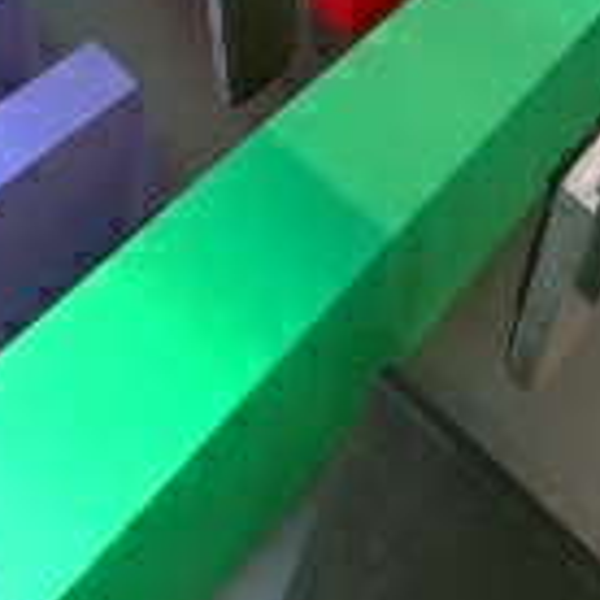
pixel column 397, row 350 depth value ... 156 millimeters
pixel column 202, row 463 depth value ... 114 millimeters
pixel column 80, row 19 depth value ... 238 millimeters
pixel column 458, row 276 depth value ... 164 millimeters
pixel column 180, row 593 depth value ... 127 millimeters
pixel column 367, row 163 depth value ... 140 millimeters
